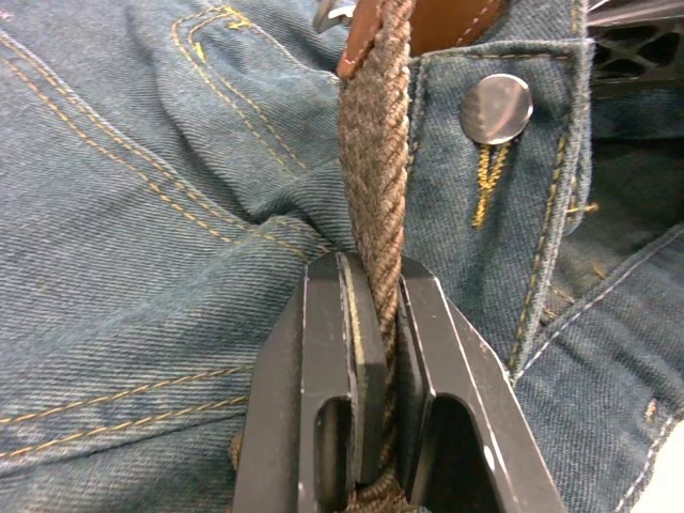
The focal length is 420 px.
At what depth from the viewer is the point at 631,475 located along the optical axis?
110 millimetres

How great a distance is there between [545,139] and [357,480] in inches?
2.95

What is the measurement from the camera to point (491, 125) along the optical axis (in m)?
0.093

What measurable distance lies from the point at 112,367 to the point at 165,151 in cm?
7.3

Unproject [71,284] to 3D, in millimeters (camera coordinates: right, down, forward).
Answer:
(-69, 8, 108)

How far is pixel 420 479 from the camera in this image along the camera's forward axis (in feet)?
0.205

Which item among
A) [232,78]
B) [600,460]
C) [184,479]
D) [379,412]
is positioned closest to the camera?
[379,412]

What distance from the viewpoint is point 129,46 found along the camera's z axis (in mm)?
163

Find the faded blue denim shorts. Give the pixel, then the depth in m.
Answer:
(140,213), 0.123 m

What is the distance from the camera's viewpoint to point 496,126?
3.64 inches

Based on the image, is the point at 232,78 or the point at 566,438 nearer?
the point at 566,438

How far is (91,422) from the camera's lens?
0.280 feet

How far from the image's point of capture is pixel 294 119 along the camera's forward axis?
146mm

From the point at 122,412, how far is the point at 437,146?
0.295 ft

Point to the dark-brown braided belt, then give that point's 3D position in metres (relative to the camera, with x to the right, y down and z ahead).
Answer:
(377, 160), at (0.007, -0.016, 0.072)

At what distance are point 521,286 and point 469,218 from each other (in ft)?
0.062

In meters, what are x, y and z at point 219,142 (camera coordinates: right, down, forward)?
(-0.038, -0.035, 0.136)

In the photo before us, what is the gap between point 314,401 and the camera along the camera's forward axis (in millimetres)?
56

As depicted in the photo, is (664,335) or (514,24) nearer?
(514,24)
